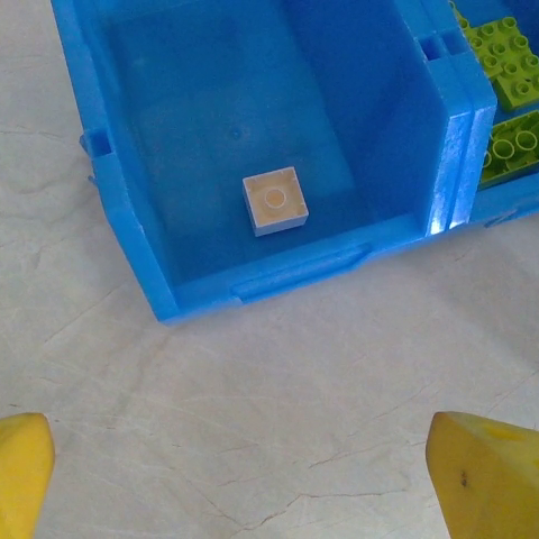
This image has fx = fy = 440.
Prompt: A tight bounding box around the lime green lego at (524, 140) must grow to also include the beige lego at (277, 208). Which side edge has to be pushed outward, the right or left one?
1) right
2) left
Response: 2) left

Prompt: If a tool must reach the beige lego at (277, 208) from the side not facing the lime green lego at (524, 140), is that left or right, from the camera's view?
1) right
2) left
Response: 2) left

